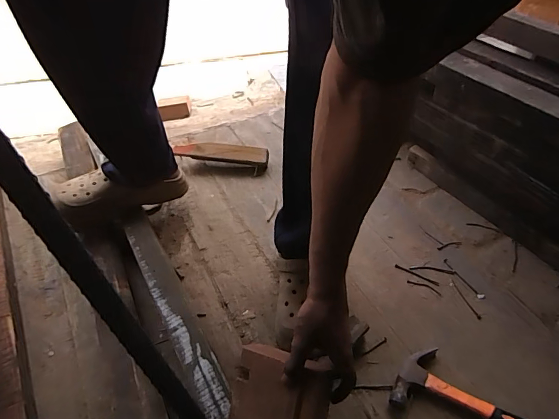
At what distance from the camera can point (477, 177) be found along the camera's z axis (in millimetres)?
870

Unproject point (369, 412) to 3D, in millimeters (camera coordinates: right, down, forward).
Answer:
(150, 337, 585)

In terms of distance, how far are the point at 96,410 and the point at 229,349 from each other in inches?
8.79

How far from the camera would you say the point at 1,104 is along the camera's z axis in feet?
5.928

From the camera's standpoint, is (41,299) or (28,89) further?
(28,89)

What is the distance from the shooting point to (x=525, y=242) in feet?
2.618

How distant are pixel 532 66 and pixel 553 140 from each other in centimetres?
20.0

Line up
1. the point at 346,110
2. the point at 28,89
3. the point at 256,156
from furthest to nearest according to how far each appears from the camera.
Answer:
the point at 28,89 > the point at 256,156 > the point at 346,110

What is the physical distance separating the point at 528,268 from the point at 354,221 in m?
0.653

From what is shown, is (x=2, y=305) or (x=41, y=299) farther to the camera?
(x=41, y=299)

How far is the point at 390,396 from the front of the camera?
591 millimetres

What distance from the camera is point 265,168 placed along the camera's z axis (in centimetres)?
104.9

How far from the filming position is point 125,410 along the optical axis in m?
0.571

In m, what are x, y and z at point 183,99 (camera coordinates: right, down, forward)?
(-0.343, -0.394, 1.411)

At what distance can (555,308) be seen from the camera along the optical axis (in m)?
0.708

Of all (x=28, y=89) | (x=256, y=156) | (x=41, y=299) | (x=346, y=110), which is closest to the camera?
(x=346, y=110)

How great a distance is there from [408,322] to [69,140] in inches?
34.57

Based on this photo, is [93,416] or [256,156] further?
[256,156]

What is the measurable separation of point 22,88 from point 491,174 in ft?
6.685

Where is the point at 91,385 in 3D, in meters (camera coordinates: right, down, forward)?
(-0.314, 0.297, 0.642)

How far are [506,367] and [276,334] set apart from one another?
43.5cm

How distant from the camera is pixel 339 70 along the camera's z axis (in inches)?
10.85

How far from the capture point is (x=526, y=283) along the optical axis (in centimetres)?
74.6
